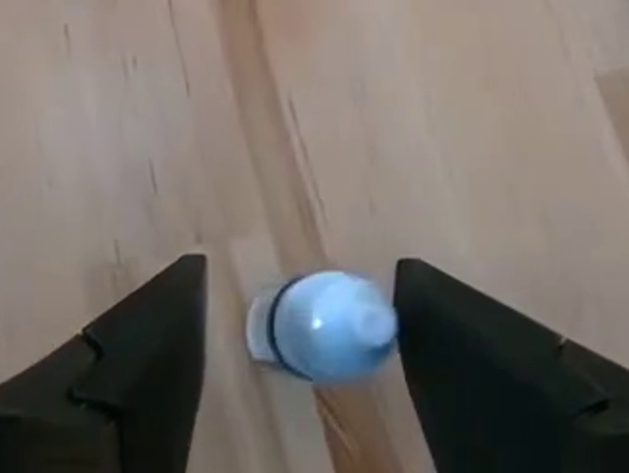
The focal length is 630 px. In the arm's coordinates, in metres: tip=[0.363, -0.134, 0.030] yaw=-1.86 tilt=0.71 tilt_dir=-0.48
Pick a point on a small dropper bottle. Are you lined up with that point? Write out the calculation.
Small dropper bottle: at (319, 323)
Going straight down, the gripper lands at: (313, 290)
Error right in the picture ≈ -0.003 m
Error up in the picture ≈ -0.007 m
Picture right, in the arm's axes = (cos(yaw), sin(yaw)) = (cos(-1.86), sin(-1.86)) = (-0.285, -0.958)
Picture up, in the arm's axes = (-sin(yaw), cos(yaw)) = (0.958, -0.285)
Move = error right × picture right + error up × picture up = -0.003 × (-0.285, -0.958) + (-0.007) × (0.958, -0.285) = (-0.006, 0.005) m
Target = tip + move = (0.363, -0.134) + (-0.006, 0.005) = (0.357, -0.129) m
Length of the move = √((-0.006)² + 0.005²) = 0.008 m
Lined up (within 0.02 m)? 0.008 < 0.02, so yes
